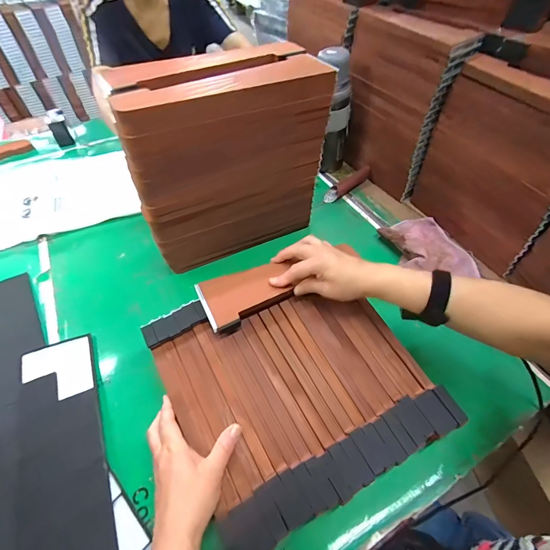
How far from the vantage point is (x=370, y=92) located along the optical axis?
61.6cm

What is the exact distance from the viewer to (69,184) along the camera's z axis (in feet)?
2.325

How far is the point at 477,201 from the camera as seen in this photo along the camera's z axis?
540 mm

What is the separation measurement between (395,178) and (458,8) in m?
0.296

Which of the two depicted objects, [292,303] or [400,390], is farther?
[292,303]

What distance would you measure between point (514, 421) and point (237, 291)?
432 millimetres

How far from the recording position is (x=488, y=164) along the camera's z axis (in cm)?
50.5

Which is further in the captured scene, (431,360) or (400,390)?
(431,360)

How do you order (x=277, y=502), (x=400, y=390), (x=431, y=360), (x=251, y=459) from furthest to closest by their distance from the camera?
1. (x=431, y=360)
2. (x=400, y=390)
3. (x=251, y=459)
4. (x=277, y=502)

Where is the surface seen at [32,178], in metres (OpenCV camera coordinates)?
(-0.569, -0.226, 0.717)

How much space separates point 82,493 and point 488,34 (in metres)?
0.892

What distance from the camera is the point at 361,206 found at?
71.0cm

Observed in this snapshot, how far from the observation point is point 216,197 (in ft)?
1.735

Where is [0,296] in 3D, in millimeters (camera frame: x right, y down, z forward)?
(-491, 39, 545)

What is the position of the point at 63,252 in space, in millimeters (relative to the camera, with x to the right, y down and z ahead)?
(-425, -44, 613)

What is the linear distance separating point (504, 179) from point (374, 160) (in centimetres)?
28.4

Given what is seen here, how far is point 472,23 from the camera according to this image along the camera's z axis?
0.528 metres

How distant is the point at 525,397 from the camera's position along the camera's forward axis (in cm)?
43.0

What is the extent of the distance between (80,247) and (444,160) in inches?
28.58

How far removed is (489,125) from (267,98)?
35.1cm

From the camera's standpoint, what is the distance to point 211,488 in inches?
12.58

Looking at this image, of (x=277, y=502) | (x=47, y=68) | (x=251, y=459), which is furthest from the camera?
(x=47, y=68)

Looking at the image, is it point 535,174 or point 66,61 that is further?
point 66,61
